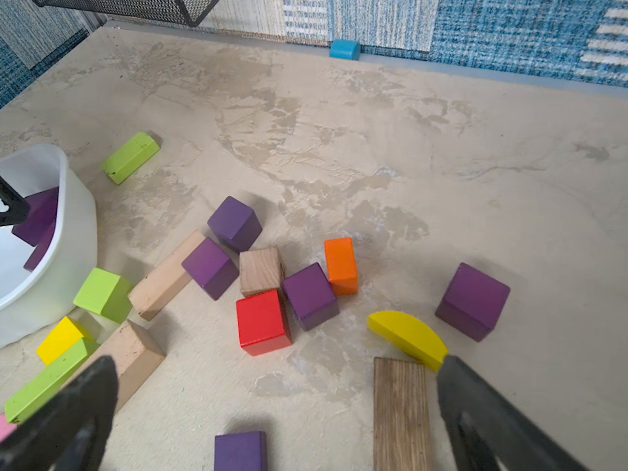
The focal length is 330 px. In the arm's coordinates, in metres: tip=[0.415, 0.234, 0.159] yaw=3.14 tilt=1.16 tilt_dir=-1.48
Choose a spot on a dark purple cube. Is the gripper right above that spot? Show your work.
Dark purple cube: pixel (240, 460)
Where the gripper would land: (327, 434)
Error right in the picture ≈ -0.051 m
Error up in the picture ≈ -0.013 m
Picture right, in the arm's axes = (cos(yaw), sin(yaw)) = (cos(3.14), sin(3.14)) = (-1.000, 0.002)
Picture up, in the arm's axes = (-sin(yaw), cos(yaw)) = (-0.002, -1.000)
Move = error right × picture right + error up × picture up = -0.051 × (-1.000, 0.002) + (-0.013) × (-0.002, -1.000) = (0.051, 0.013) m
Target = tip + move = (0.415, 0.234) + (0.051, 0.013) = (0.466, 0.247) m
Length of the move = √(0.051² + 0.013²) = 0.053 m
Lined up (within 0.02 m)? 0.053 ≥ 0.02, so no
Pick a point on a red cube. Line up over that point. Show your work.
Red cube: pixel (262, 326)
Where the gripper would land: (327, 434)
Error right in the picture ≈ -0.035 m
Error up in the picture ≈ 0.053 m
Picture right, in the arm's axes = (cos(yaw), sin(yaw)) = (cos(3.14), sin(3.14)) = (-1.000, 0.002)
Picture up, in the arm's axes = (-sin(yaw), cos(yaw)) = (-0.002, -1.000)
Move = error right × picture right + error up × picture up = -0.035 × (-1.000, 0.002) + 0.053 × (-0.002, -1.000) = (0.035, -0.053) m
Target = tip + move = (0.415, 0.234) + (0.035, -0.053) = (0.450, 0.181) m
Length of the move = √(0.035² + (-0.053)²) = 0.064 m
Lined up already (within 0.02 m)? 0.064 ≥ 0.02, so no
